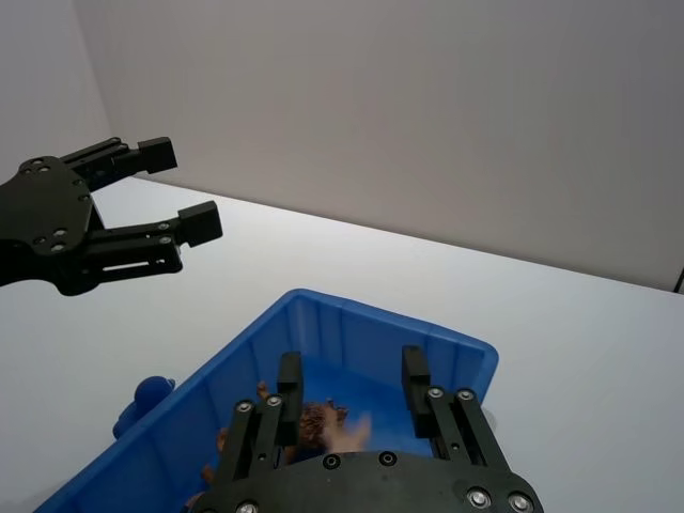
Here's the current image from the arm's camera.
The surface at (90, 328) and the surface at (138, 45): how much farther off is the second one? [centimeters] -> Approximately 22.9 centimetres.
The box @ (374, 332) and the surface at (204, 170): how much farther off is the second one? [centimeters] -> Approximately 41.7 centimetres.
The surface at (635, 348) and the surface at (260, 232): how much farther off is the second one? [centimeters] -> Approximately 22.7 centimetres.
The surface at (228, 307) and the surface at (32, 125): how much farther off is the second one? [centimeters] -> Approximately 23.2 centimetres.
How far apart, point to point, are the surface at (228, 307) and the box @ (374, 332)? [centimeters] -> About 21.0 centimetres, straight-line.
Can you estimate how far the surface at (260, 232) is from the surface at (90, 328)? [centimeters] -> Roughly 25.2 centimetres in a straight line.
